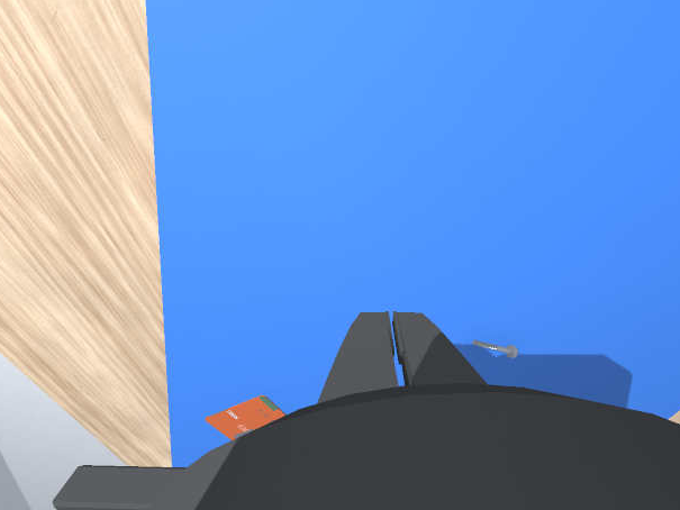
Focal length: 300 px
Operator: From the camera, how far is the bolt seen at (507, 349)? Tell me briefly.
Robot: Estimated at 17.7 centimetres.
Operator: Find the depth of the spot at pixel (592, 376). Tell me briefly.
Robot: 19.5 centimetres from the camera.
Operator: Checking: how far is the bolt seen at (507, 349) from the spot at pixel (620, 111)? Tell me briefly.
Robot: Best guess: 12.8 centimetres.
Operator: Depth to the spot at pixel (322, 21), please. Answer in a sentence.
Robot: The camera is 10.7 centimetres from the spot at pixel (322, 21).
